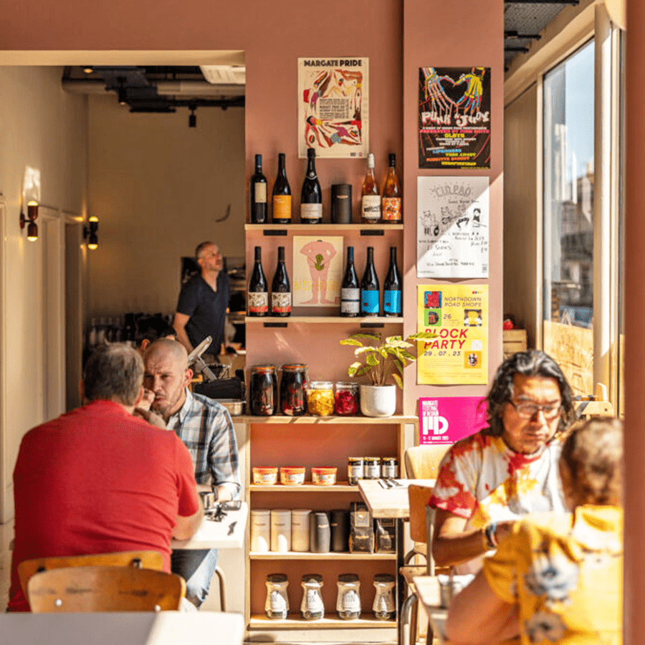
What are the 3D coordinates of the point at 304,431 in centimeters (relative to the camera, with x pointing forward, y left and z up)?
(496, 9, -57)

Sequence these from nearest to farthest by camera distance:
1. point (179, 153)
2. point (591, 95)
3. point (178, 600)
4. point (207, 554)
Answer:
point (178, 600) < point (207, 554) < point (591, 95) < point (179, 153)

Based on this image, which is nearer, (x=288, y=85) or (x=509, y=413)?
(x=509, y=413)

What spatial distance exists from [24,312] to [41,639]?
585cm

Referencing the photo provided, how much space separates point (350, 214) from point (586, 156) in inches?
96.7

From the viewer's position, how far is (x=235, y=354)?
8.56 m

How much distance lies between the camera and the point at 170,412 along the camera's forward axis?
12.5 feet

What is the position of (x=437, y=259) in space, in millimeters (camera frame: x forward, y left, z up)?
(4855, -592, 327)

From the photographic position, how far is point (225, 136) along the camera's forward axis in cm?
1088

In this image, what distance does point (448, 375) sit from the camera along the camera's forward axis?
4883 millimetres

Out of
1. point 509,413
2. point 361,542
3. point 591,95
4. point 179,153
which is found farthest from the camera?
point 179,153

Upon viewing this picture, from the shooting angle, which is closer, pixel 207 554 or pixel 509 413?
pixel 509 413

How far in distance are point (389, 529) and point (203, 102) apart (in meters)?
6.56

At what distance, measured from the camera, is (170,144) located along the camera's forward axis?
35.7 ft

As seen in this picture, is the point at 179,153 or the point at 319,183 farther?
the point at 179,153

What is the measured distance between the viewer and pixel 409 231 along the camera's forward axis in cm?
485

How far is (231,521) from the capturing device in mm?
3273

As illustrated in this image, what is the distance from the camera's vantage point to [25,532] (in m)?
2.60

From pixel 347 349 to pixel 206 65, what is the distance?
173 centimetres

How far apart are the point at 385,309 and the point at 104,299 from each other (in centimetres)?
672

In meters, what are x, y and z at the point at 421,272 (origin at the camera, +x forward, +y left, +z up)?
(4.86, -0.51, 0.26)

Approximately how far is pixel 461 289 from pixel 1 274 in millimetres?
3637

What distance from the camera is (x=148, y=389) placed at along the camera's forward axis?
3754 mm
